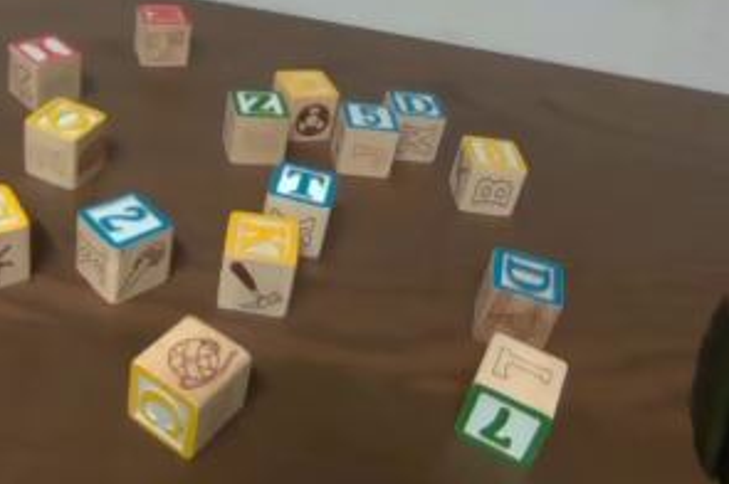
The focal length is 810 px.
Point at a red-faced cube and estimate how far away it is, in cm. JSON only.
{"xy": [45, 58], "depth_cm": 43.6}
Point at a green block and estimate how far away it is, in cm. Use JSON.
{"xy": [502, 425], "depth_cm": 29.3}
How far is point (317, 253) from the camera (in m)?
0.378
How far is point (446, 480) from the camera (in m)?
0.287
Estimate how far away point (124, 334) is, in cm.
32.1
